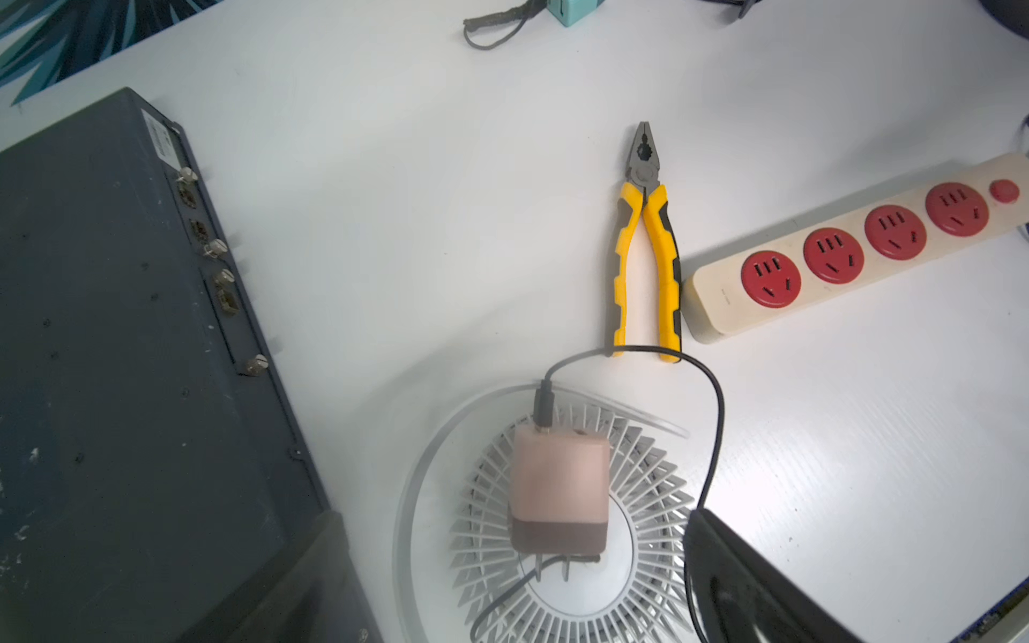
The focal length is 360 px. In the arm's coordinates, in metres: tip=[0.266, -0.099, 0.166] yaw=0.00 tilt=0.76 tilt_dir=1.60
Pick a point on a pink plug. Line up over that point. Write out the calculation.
Pink plug: pixel (557, 478)
Spot straight below the gripper: (516, 491)
Error right in the image ~ 0.017 m
Error up in the image ~ 0.005 m
Image right, in the arm's axes = (cos(yaw), sin(yaw)) = (cos(0.00), sin(0.00)) = (1.000, 0.000)
Image up, in the arm's axes = (-sin(yaw), cos(yaw)) = (0.000, 1.000)
Move = error right * image right + error up * image up = 0.017 * (1.000, 0.000) + 0.005 * (0.000, 1.000) = (0.017, 0.005) m
New position = tip + move = (0.266, -0.099) + (0.017, 0.005) = (0.283, -0.094) m
Distance to move = sqrt(0.017**2 + 0.005**2) = 0.018 m
Lined up to begin with (within 0.02 m)? 0.018 < 0.02, so yes
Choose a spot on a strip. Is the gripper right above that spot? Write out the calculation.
Strip: pixel (852, 251)
Spot straight below the gripper: (516, 491)
Error right in the image ~ 0.220 m
Error up in the image ~ 0.130 m
Image right, in the arm's axes = (cos(yaw), sin(yaw)) = (cos(0.00), sin(0.00)) = (1.000, 0.000)
Image up, in the arm's axes = (-sin(yaw), cos(yaw)) = (0.000, 1.000)
Move = error right * image right + error up * image up = 0.220 * (1.000, 0.000) + 0.130 * (0.000, 1.000) = (0.220, 0.130) m
New position = tip + move = (0.266, -0.099) + (0.220, 0.130) = (0.486, 0.031) m
Distance to move = sqrt(0.220**2 + 0.130**2) = 0.256 m
Lined up (within 0.02 m)? 0.256 >= 0.02, so no
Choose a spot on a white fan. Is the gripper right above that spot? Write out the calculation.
White fan: pixel (646, 501)
Spot straight below the gripper: (516, 491)
Error right in the image ~ 0.064 m
Error up in the image ~ -0.008 m
Image right, in the arm's axes = (cos(yaw), sin(yaw)) = (cos(0.00), sin(0.00)) = (1.000, 0.000)
Image up, in the arm's axes = (-sin(yaw), cos(yaw)) = (0.000, 1.000)
Move = error right * image right + error up * image up = 0.064 * (1.000, 0.000) + (-0.008) * (0.000, 1.000) = (0.064, -0.008) m
New position = tip + move = (0.266, -0.099) + (0.064, -0.008) = (0.330, -0.107) m
Distance to move = sqrt(0.064**2 + (-0.008)**2) = 0.064 m
Lined up (within 0.02 m)? 0.064 >= 0.02, so no
